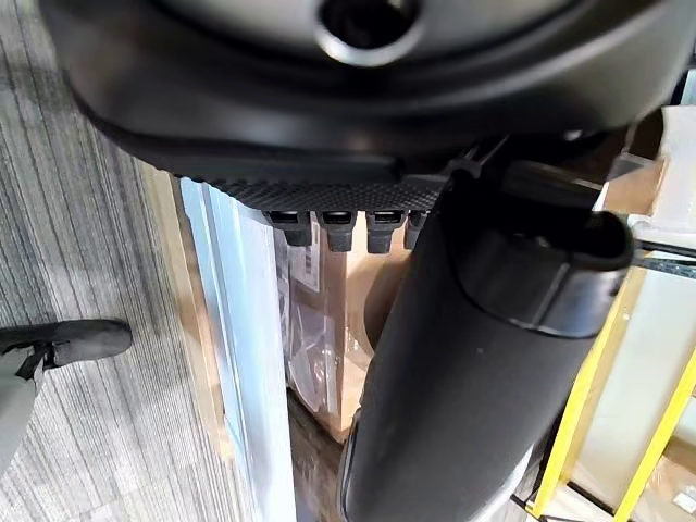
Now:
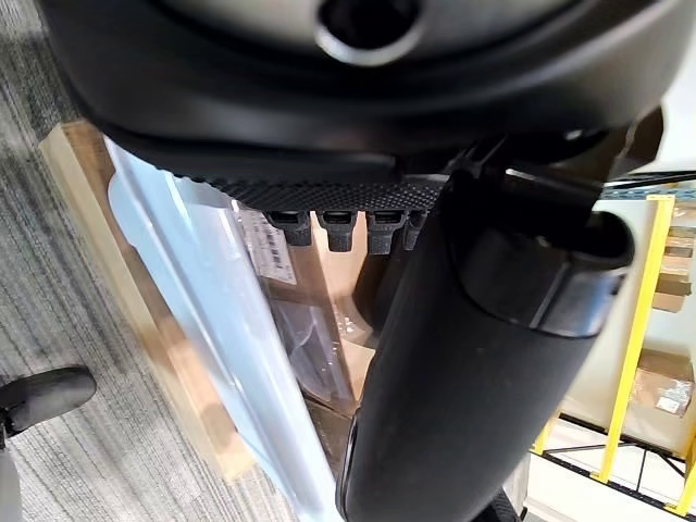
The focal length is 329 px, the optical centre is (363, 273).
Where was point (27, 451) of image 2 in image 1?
[60, 384]
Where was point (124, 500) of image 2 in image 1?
[129, 449]
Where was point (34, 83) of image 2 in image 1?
hidden
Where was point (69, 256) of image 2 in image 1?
[136, 222]
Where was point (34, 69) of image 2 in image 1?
hidden
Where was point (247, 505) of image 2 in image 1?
[234, 484]
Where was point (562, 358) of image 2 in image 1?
on the gripper
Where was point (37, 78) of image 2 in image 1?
hidden
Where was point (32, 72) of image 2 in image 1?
hidden
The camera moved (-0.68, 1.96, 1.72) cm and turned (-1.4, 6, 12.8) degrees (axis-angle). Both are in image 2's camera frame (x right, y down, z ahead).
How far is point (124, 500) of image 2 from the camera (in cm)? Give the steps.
In image 1: (129, 449)
Lens distortion: small
Corrected for the turn = (129, 449) rotated by (1.4, -6, -12.8) degrees = (126, 506)
Shift in y = 506 - 500 = 6 px, too small to triangulate
Depth ≈ 59.6 cm
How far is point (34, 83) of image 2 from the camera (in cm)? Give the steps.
In image 1: hidden, so can't triangulate
Depth ≈ 42.3 cm
